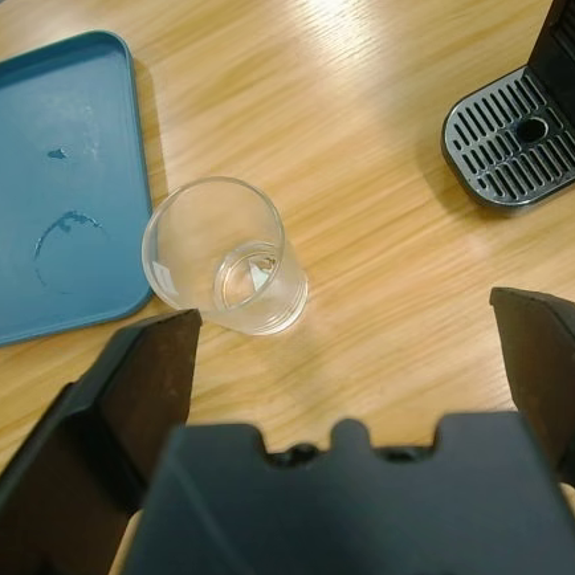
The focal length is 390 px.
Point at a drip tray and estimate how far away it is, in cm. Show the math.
Pixel: (513, 147)
Edge pixels: (477, 91), (545, 198)
Size in pixels = √((545 − 477)² + (198 − 91)²) = 127 px
True size ≈ 8.3 cm
Distance = focal length × true size ÷ size in pixels = 390 × 8.3 ÷ 127 = 25.5 cm
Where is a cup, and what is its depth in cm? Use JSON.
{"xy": [219, 256], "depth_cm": 27.2}
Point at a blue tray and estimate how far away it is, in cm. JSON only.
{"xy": [48, 206], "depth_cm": 29.7}
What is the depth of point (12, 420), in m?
0.275
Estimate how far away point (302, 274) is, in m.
0.255
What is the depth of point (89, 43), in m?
0.311
